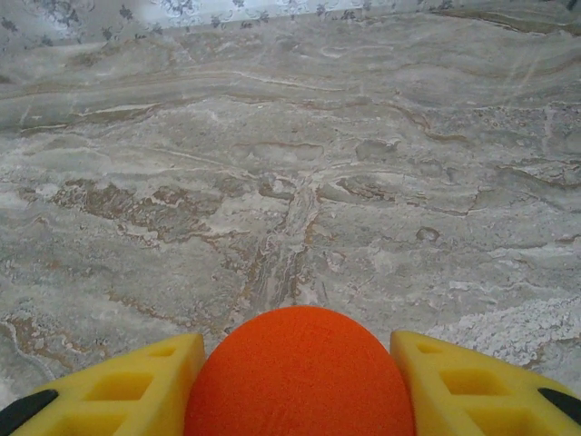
> I'd like the distance from the camera to the surface at <70, 334>. In centimeters, please. Answer in JSON.
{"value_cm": 19.8}
> Quick one: depth of the orange bottle located at <300, 376>? In centimeters, please. Answer in JSON.
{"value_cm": 7.5}
> Estimate the camera's range to the surface at <231, 217>. In centimeters, please. Answer in JSON.
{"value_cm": 23.8}
> is the surface at <539, 258> more distant from the lens than the surface at <418, 28>
Answer in JSON.
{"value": false}
> What's the camera depth reading for the surface at <222, 212>? In centimeters, please. Answer in JSON.
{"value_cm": 24.0}
> Can you tell how far the surface at <326, 34> is from the camera? In centimeters, please. Answer in JSON.
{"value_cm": 35.5}
> Depth to the surface at <497, 224>, please. In centimeters, please. Answer in JSON.
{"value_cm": 22.8}
